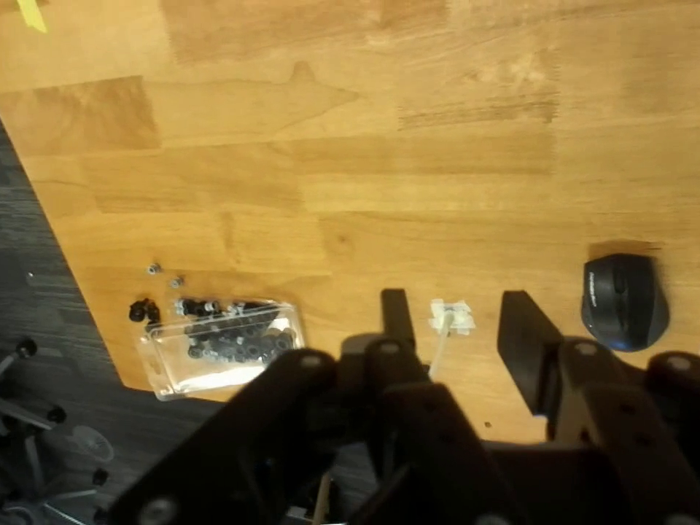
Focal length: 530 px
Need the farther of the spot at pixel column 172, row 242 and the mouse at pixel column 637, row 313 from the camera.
the spot at pixel column 172, row 242
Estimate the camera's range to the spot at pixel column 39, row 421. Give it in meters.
2.363 meters
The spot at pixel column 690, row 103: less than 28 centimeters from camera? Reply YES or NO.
NO
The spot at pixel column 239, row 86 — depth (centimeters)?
52.2 centimeters
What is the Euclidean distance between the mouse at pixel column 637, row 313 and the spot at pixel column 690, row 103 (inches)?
6.9 inches
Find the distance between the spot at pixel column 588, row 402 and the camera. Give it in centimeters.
9.8 centimeters
